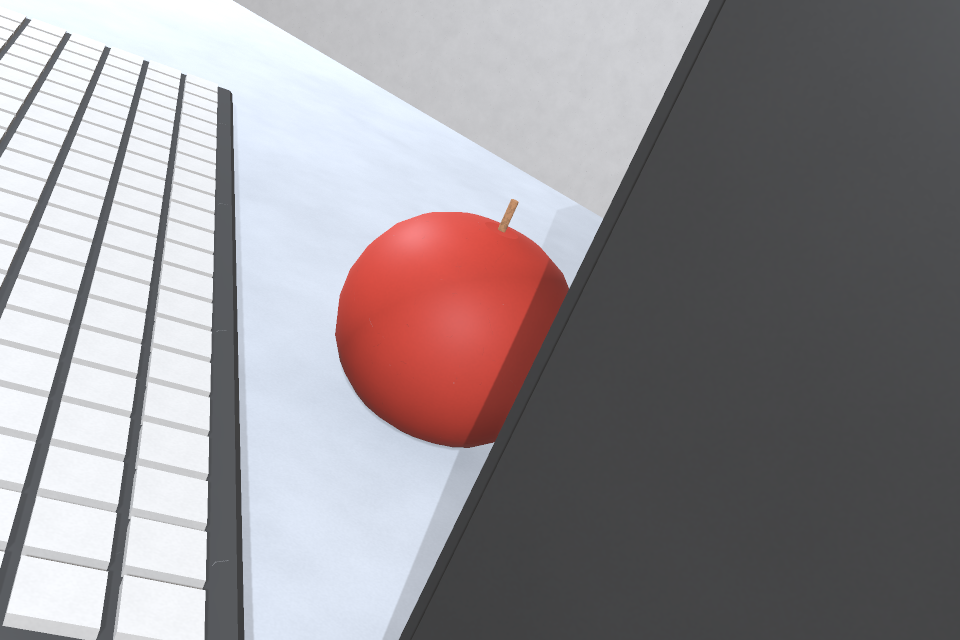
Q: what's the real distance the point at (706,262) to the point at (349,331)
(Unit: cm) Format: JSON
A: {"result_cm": 19.5}
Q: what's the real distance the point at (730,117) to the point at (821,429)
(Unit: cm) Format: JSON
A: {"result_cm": 4.2}
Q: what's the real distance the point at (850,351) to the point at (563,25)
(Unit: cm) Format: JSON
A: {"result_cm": 369.4}
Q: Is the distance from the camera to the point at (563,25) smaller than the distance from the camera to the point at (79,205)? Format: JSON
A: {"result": false}
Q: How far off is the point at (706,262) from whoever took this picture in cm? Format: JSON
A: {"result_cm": 14.3}
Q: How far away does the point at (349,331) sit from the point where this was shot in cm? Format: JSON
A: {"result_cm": 32.5}
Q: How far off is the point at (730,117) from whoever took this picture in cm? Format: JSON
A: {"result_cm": 13.9}
